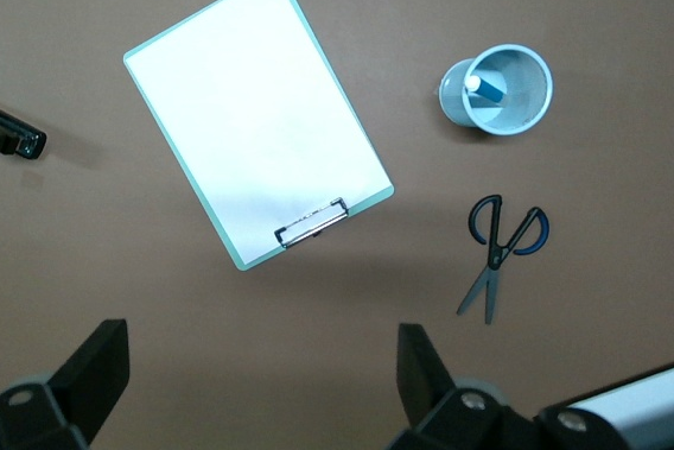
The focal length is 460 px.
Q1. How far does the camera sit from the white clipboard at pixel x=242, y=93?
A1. approximately 56.4 cm

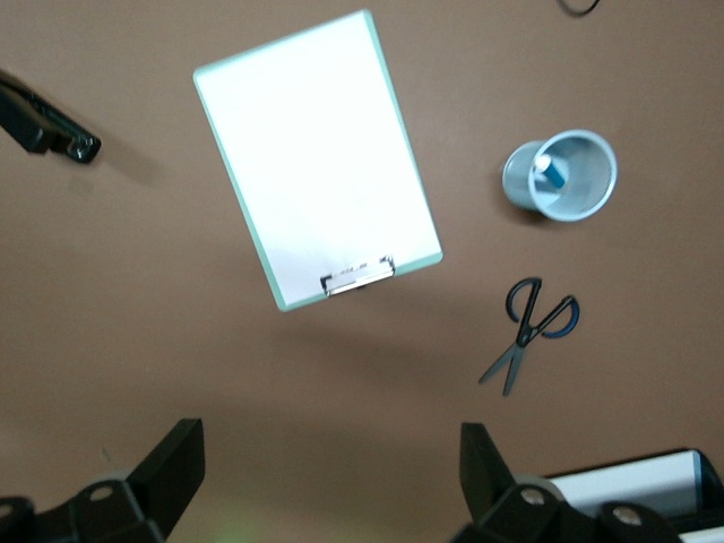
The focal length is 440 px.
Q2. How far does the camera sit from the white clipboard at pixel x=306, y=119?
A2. approximately 52.5 cm

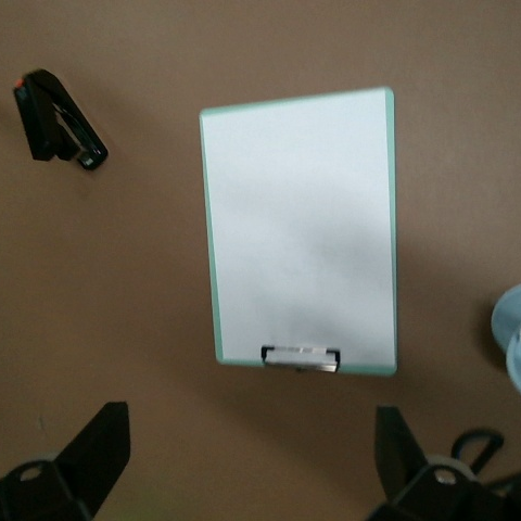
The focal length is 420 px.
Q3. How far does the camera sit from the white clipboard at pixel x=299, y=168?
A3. approximately 46.9 cm

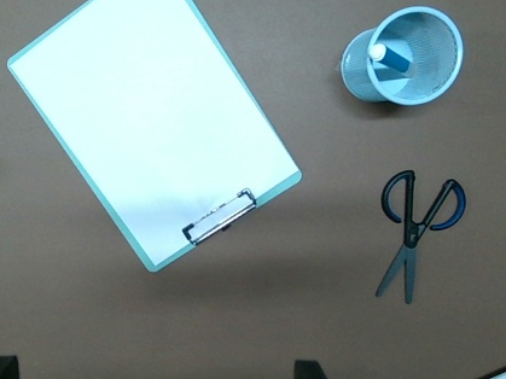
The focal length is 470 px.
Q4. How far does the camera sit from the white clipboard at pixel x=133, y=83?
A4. approximately 54.7 cm

